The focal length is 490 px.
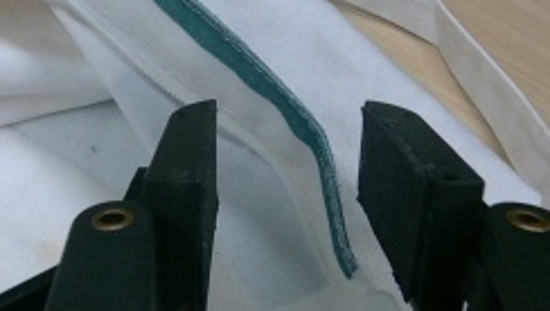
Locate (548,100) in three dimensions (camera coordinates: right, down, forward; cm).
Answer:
(15.4, -3.2, 28.3)

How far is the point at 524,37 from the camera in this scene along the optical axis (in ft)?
1.00

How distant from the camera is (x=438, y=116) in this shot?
7.24 inches

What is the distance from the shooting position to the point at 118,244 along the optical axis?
0.210 feet

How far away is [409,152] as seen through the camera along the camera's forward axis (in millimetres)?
83

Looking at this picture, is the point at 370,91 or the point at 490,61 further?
the point at 490,61

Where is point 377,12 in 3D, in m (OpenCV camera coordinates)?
(0.060, -0.085, 0.286)

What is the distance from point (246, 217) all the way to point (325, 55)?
3.04 inches

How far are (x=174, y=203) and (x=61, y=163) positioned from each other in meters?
0.15

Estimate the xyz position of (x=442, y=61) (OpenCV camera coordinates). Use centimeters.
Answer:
(9.6, -5.4, 28.3)

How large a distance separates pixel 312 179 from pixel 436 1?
195 mm

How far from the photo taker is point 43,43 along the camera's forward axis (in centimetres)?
19.8

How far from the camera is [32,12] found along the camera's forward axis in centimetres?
22.3

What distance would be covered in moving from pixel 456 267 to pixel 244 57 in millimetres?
76

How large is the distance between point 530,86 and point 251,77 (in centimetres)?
21.8

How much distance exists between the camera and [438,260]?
0.08 m

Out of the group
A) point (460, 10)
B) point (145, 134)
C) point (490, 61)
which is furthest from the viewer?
point (460, 10)

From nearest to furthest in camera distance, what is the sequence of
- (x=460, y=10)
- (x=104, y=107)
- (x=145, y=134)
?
(x=145, y=134)
(x=104, y=107)
(x=460, y=10)

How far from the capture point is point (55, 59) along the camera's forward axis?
196 millimetres

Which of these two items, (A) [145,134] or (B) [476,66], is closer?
(A) [145,134]

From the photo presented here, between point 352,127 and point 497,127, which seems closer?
point 352,127

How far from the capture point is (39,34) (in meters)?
0.20

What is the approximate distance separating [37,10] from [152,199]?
192 mm
